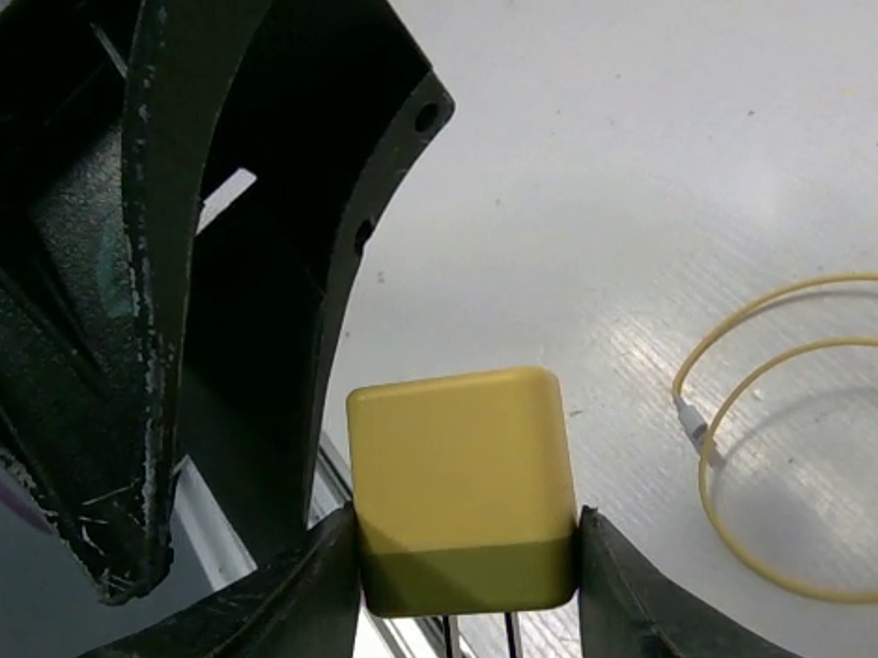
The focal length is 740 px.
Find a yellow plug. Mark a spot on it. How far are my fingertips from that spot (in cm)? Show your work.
Where the fingertips would meet: at (468, 528), depth ≈ 14.9 cm
Yellow plug: at (462, 464), depth ≈ 13.4 cm
Forward = object depth - fingertip depth = 13.4 - 14.9 = -1.5 cm
Right of the fingertips ≈ -0.1 cm
Down from the fingertips ≈ -1.4 cm
Distance = √(forward² + right² + down²) = √((-1.5)² + (-0.1)² + (-1.4)²) = 2.1 cm
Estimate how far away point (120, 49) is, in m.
0.113
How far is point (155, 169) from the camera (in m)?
0.110
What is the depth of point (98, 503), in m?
0.123
